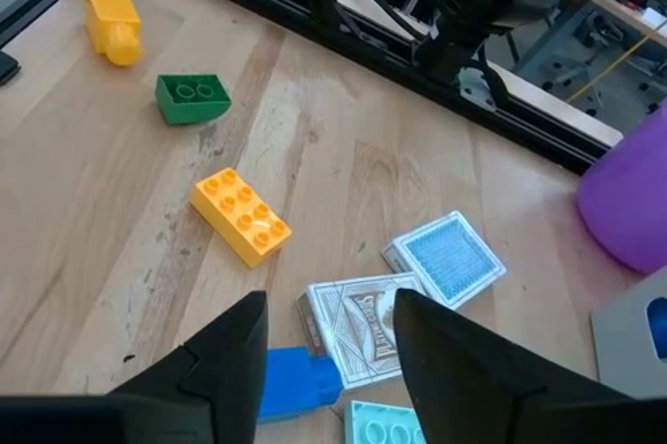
| gripper centering move for the pale teal brick seen at (390, 433) (cm; positive means left and down) | -4.6, +13.6 |
| lateral correction for the blue card seen at (446, 260) | right |
| Camera frame vertical offset sign from the gripper's centerline for the blue brick seen at (296, 381) | down |
| the patterned card seen at (359, 332) lateral offset from the fingertips (cm; use signs: + is left) | -3.2 |
| nearest to tool tip (the green brick seen at (192, 98) vs the yellow brick seen at (241, 218)) | yellow brick |
| gripper lateral delta to the blue brick seen at (296, 381) (cm; use signs: + is left) | +0.7 |
| tool tip to the blue card seen at (446, 260) along axis (cm) | 20.7 |
